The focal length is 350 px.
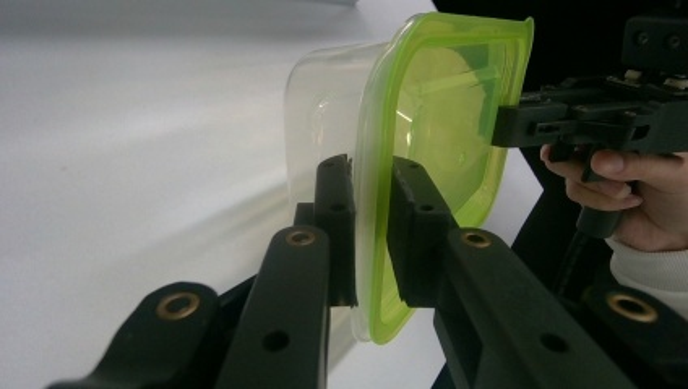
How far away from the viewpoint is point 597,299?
0.061m

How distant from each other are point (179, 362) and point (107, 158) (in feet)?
0.458

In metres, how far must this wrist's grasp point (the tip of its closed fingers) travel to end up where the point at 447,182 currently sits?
0.104

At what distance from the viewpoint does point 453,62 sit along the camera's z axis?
0.560 ft

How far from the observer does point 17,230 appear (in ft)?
0.411

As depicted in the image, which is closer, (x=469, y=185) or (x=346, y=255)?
(x=346, y=255)

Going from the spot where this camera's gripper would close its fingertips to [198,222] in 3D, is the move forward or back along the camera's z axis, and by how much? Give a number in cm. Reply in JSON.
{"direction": "forward", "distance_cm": 5.8}

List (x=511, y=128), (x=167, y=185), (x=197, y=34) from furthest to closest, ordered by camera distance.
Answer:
(x=197, y=34), (x=511, y=128), (x=167, y=185)

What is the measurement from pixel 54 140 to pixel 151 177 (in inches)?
1.52

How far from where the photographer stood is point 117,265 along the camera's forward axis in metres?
0.141

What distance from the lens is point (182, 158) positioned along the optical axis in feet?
0.582

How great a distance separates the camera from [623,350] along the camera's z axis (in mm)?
53

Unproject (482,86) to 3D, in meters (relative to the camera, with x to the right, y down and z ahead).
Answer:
(0.074, -0.056, 0.183)

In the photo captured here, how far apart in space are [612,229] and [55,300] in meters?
0.315

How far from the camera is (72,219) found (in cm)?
13.7

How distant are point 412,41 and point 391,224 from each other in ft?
0.170

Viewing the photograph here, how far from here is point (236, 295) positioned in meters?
0.070

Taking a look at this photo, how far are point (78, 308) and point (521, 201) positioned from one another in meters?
0.440

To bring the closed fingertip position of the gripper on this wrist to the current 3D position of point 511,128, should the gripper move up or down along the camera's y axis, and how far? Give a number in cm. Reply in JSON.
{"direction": "up", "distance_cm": 4.2}

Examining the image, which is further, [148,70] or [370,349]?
[370,349]

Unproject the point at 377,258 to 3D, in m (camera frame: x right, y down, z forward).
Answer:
(0.010, 0.019, 0.105)

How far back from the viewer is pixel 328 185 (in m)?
0.097

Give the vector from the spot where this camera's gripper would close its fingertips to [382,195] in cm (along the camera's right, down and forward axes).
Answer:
(0.1, -0.6, -1.1)

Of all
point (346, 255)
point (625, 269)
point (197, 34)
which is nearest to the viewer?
point (346, 255)

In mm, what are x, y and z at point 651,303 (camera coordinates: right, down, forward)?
(53, 19, 60)

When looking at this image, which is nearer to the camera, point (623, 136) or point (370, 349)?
point (623, 136)

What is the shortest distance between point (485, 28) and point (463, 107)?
0.152ft
